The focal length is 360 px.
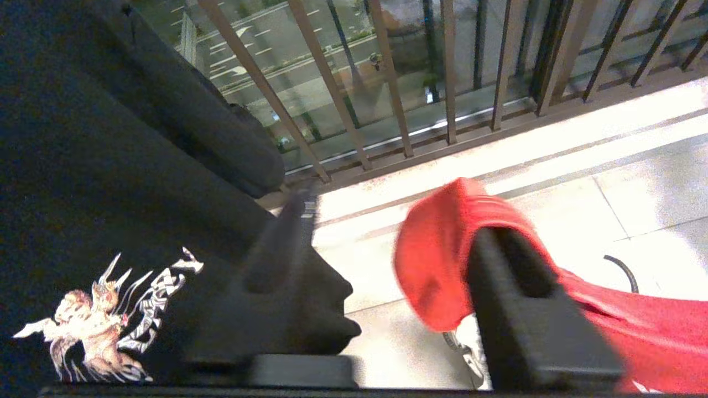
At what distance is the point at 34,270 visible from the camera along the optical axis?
0.763 ft

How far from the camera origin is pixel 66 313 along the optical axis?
0.801 ft

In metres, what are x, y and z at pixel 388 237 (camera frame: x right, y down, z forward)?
(0.127, 0.127, 1.323)

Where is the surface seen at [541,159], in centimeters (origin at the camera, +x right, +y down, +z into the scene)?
(57.1, -13.4, 108.9)

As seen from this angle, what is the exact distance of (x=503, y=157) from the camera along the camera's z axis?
108.5cm

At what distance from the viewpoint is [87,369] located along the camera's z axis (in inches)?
9.78

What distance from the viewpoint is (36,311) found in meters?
0.230

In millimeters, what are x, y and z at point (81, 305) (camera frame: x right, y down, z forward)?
(-192, 72, 253)

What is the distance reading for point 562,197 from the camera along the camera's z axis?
1283mm

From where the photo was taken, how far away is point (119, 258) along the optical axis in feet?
0.930

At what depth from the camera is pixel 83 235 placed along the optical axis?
0.867ft

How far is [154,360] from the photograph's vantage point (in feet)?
0.940

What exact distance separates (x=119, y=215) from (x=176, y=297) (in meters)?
0.084

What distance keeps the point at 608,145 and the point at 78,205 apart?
4.156 feet
